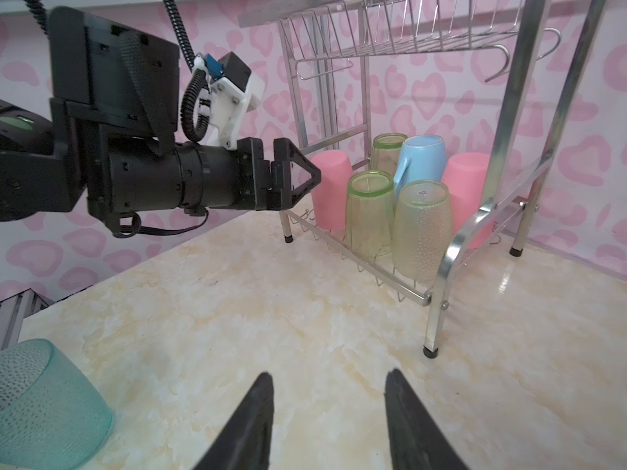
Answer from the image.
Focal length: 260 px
If you tore the picture into two strips with a vertical tear separating the translucent teal tumbler at (32, 415) from the light-blue handled mug at (424, 157), which strip would the light-blue handled mug at (424, 157) be on, the right or left strip?
right
If the arm carries something sideways from the translucent teal tumbler at (32, 415) to the pink cup at (332, 160), which direction does it move across the picture, right or left?
right
If this photo were flipped upside down, would the translucent teal tumbler at (32, 415) appear above the light-blue handled mug at (424, 157)?
yes
If a radar at the camera scanned the scene, which of the translucent teal tumbler at (32, 415) or the light-blue handled mug at (424, 157) would give the shorter echo delay?
the translucent teal tumbler
